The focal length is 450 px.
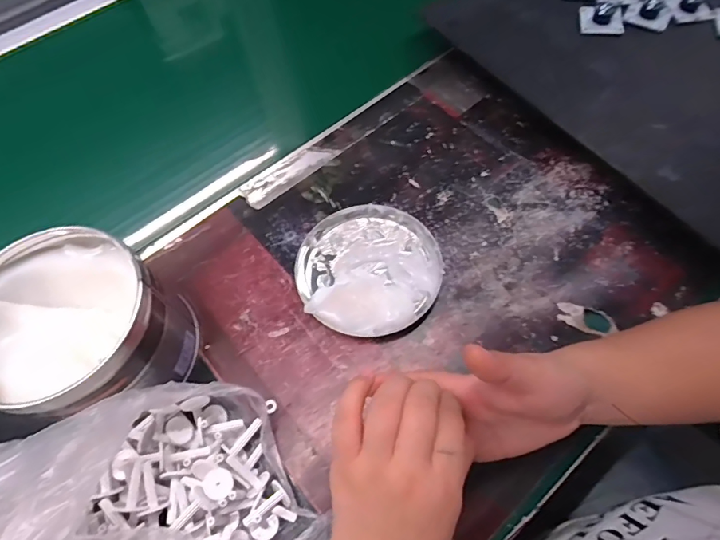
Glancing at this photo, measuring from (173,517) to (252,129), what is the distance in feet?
2.675

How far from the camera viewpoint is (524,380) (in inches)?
9.76

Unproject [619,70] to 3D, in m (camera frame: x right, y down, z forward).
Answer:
(0.274, -0.210, 0.468)

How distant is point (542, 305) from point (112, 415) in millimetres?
333

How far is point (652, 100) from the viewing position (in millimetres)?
449

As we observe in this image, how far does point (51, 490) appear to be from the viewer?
0.236m

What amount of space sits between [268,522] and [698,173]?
1.611 ft

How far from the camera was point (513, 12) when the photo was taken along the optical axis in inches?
20.96

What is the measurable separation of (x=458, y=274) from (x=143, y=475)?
29.2 centimetres

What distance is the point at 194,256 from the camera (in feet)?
1.415

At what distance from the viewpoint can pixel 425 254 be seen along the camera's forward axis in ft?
1.367

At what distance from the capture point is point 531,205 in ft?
1.430

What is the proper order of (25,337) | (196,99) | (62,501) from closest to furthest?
1. (62,501)
2. (25,337)
3. (196,99)

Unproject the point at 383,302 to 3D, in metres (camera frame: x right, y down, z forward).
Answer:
(0.020, 0.028, 0.379)

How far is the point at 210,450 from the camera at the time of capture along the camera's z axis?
1.080 ft

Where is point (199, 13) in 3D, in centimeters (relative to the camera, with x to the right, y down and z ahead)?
(-26.7, -42.9, 75.7)

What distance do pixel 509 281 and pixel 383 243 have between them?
0.120 m

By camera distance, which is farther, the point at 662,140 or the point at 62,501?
the point at 662,140

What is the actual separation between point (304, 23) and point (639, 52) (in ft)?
1.976

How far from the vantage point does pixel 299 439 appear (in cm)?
35.1

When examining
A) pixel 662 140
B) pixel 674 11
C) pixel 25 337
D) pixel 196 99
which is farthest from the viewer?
pixel 196 99

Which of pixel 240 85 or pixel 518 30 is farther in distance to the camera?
pixel 240 85

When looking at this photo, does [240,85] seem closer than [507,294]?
No
